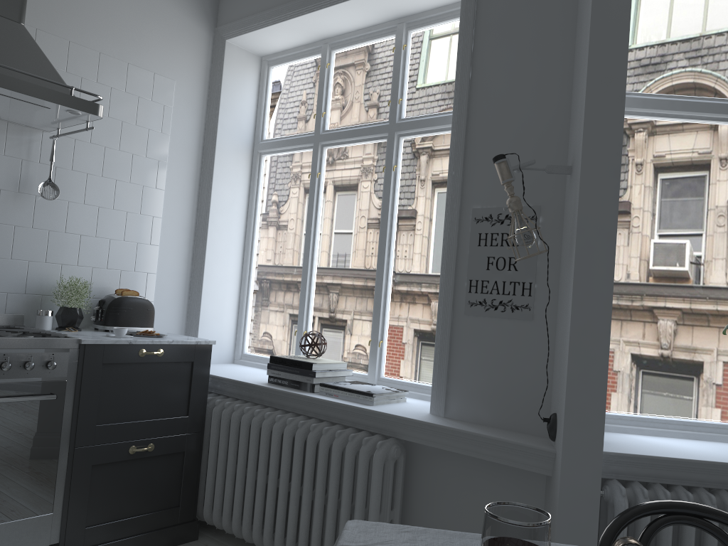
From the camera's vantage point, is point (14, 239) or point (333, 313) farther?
point (333, 313)

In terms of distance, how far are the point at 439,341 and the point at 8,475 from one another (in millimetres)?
1860

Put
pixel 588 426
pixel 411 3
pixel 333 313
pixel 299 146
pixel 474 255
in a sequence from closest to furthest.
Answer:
pixel 588 426
pixel 474 255
pixel 411 3
pixel 333 313
pixel 299 146

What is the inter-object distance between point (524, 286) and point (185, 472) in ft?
6.40

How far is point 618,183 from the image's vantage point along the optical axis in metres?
2.12

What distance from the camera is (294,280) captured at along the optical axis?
3.87 m

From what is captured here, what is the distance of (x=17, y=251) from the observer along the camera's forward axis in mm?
3136

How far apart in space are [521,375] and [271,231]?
2.07 meters

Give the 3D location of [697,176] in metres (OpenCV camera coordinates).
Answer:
(1.46, -0.42, 2.75)

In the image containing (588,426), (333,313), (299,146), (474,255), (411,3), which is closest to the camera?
(588,426)

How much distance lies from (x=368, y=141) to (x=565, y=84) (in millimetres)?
1315

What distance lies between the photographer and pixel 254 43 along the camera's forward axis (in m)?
3.97

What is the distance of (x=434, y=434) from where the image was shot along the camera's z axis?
257 centimetres

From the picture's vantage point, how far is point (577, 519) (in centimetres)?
207

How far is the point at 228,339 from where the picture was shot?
160 inches

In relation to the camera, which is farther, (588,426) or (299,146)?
(299,146)

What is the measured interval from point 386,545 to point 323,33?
322 cm

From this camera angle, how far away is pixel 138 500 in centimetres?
302

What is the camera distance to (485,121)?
2710mm

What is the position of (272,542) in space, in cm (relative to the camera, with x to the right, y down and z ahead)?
(-43, 128, 300)

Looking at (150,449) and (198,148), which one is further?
(198,148)

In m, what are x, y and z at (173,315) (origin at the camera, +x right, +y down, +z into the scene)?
(-1.16, 0.26, 3.84)

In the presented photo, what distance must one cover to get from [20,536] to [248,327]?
1.79 metres
